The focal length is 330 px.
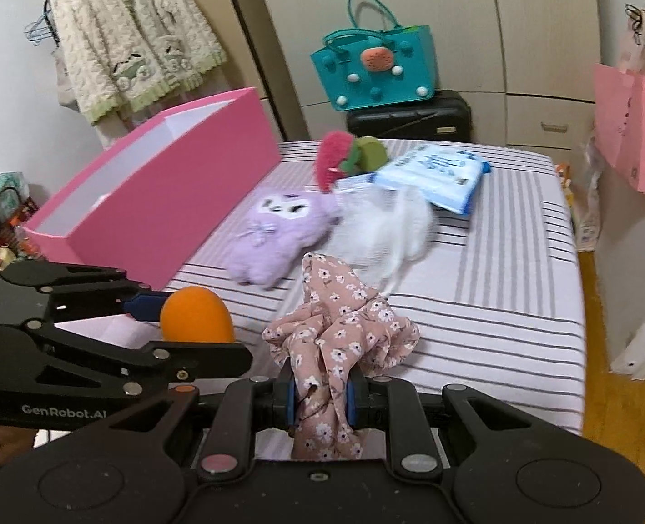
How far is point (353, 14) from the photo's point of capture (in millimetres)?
838

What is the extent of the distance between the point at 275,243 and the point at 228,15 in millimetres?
1224

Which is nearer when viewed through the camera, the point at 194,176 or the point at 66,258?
the point at 66,258

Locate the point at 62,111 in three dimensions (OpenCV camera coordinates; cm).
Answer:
(-119.5, -73.6, 111.2)

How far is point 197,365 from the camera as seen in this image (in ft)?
0.47

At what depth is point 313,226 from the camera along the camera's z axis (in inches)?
10.99

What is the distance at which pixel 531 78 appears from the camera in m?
0.80

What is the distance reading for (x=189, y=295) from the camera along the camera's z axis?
17.1 centimetres

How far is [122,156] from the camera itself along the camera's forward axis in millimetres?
426

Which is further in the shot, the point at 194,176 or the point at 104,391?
the point at 194,176

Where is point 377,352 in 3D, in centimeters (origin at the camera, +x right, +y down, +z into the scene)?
(2.4, 3.8, 13.9)

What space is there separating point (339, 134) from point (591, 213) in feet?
3.40

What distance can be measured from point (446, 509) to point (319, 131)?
4.104ft

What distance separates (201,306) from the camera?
0.17m

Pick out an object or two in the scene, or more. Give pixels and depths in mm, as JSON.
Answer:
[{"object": "pink box", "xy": [160, 201], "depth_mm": 292}]

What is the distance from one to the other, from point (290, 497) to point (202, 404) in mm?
45

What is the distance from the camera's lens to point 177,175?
0.999ft
